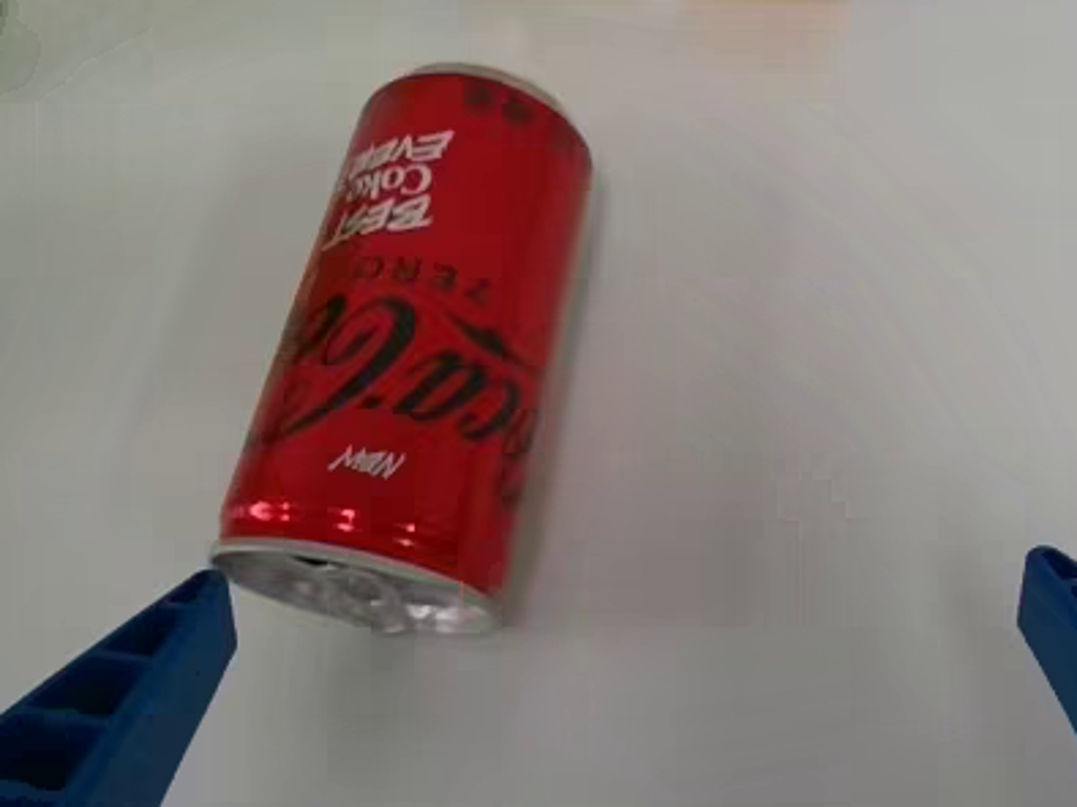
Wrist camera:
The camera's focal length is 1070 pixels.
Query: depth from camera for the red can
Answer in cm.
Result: The camera is 17.9 centimetres from the red can.
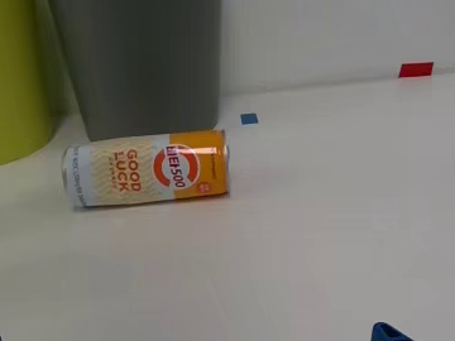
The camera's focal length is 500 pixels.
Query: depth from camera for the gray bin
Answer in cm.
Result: The camera is 46.0 centimetres from the gray bin.
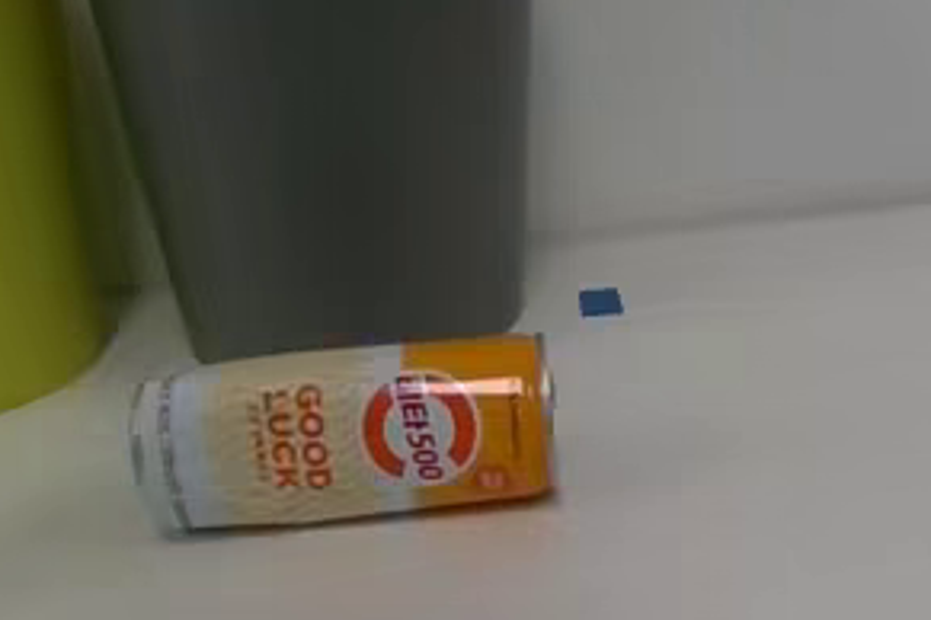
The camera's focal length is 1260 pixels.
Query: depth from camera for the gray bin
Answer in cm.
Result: The camera is 46.2 centimetres from the gray bin.
